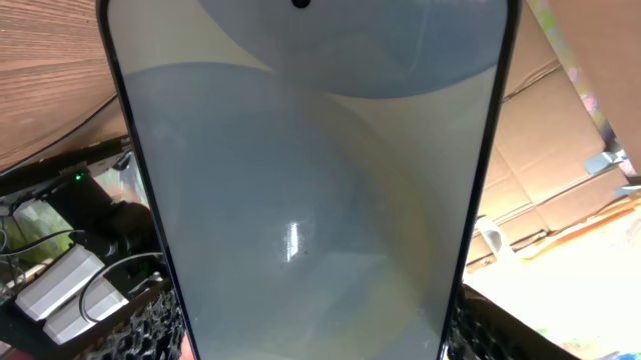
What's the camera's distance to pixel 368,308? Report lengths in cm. approximately 8.8 cm
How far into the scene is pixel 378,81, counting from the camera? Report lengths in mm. approximately 65 mm
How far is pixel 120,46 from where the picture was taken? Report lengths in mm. approximately 64 mm
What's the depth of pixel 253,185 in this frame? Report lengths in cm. approximately 7.5 cm
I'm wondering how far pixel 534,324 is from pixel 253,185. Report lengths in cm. approximately 128.7 cm
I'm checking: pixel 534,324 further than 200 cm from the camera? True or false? false
